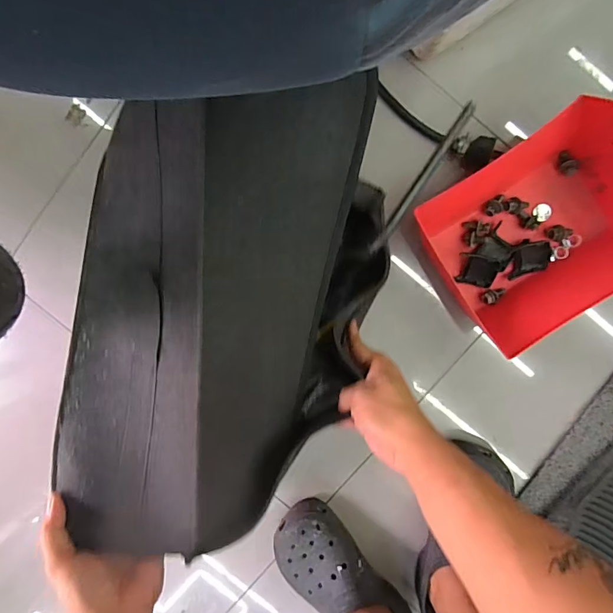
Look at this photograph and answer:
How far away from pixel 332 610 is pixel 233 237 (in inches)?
21.98

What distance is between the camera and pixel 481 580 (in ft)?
1.012

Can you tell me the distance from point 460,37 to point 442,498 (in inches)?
20.77

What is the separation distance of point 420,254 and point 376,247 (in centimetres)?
23.5

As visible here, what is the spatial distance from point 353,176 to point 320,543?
0.512m

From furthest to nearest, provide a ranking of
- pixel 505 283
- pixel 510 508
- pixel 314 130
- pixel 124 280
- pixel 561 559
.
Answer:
pixel 505 283
pixel 124 280
pixel 314 130
pixel 510 508
pixel 561 559

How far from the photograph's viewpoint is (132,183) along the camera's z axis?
375 mm

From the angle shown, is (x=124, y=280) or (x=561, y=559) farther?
(x=124, y=280)

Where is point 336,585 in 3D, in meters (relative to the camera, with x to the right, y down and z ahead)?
(0.042, 0.391, 0.610)

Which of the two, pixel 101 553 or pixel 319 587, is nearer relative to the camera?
pixel 101 553

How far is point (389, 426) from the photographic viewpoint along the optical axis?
0.395 meters

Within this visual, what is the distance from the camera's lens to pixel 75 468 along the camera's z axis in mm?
419

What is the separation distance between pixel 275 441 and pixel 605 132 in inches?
20.05

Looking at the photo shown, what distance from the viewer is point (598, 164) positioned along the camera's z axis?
1.762 feet

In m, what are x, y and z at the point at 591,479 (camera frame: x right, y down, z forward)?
(0.408, 0.248, 0.624)

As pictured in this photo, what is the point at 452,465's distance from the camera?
0.351 m

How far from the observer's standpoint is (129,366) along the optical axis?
1.356 ft

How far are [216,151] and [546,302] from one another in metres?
0.455

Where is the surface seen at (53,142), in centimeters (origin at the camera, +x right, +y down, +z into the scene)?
(-36.9, -23.9, 63.7)

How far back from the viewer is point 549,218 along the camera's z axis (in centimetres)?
60.5

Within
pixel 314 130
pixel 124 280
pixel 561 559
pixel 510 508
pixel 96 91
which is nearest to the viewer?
pixel 96 91

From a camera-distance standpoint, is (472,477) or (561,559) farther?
(472,477)

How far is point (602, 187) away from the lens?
554 mm
